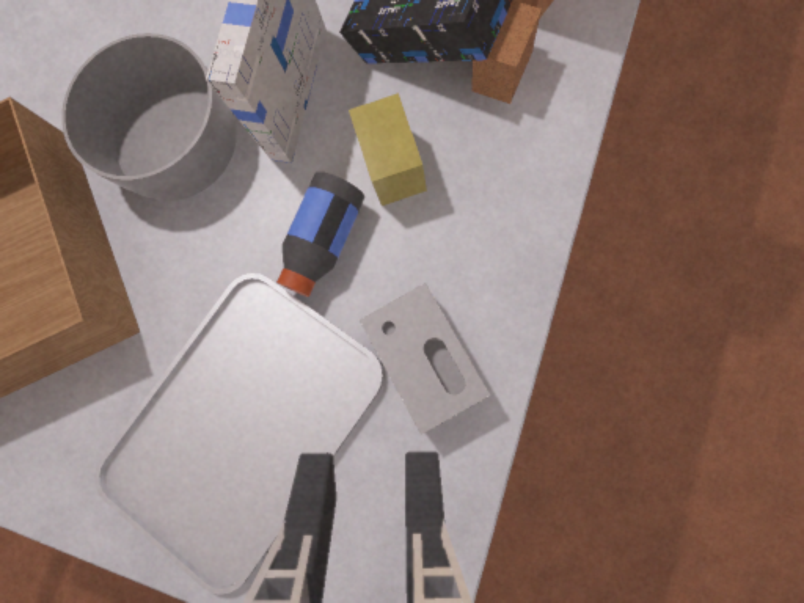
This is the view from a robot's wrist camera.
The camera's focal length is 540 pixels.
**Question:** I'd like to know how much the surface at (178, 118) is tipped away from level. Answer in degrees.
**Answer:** 0°.

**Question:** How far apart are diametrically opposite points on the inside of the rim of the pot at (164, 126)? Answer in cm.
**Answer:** 12.8 cm.

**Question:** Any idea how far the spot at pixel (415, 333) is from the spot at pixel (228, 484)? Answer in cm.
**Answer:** 20.5 cm.

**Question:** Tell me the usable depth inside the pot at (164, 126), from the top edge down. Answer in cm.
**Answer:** 6.3 cm.

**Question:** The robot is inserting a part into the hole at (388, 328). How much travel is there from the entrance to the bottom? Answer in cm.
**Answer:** 0.8 cm.

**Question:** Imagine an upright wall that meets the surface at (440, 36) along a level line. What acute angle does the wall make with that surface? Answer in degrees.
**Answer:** 0°.

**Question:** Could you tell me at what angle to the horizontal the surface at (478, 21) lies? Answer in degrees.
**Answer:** 61°.

